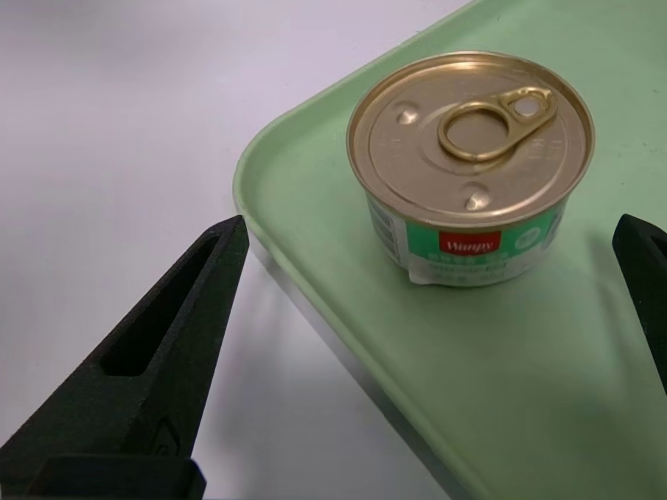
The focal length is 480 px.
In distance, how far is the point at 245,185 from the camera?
0.17m

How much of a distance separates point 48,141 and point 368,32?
15.3 centimetres

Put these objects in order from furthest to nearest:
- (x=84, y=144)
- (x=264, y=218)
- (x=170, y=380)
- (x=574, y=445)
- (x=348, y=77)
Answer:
(x=84, y=144), (x=348, y=77), (x=264, y=218), (x=574, y=445), (x=170, y=380)

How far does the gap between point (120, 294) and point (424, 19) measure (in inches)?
6.95

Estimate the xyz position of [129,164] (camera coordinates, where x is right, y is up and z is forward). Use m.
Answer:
(-0.083, 0.035, 0.206)

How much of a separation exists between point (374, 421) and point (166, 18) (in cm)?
24.3

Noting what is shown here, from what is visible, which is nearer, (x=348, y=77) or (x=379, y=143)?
(x=379, y=143)

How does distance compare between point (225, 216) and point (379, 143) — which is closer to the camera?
point (379, 143)

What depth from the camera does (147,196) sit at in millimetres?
193

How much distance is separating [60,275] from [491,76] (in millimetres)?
162

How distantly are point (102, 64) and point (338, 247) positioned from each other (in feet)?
0.58

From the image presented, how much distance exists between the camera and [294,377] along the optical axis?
0.14m

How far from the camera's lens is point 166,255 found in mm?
175

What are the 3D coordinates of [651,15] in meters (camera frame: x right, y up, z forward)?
(0.136, 0.101, 0.189)

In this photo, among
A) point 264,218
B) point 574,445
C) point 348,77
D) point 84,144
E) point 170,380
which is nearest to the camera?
point 170,380

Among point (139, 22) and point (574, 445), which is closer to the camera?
point (574, 445)

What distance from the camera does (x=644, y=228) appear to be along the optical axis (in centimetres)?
10.0

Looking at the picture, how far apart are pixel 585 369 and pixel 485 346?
0.087 feet

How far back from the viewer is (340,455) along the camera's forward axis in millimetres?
125

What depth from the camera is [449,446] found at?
0.11 meters

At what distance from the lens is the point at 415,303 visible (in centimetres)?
14.1

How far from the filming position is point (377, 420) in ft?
0.42

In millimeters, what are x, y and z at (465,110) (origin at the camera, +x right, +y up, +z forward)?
(37, 40, 132)
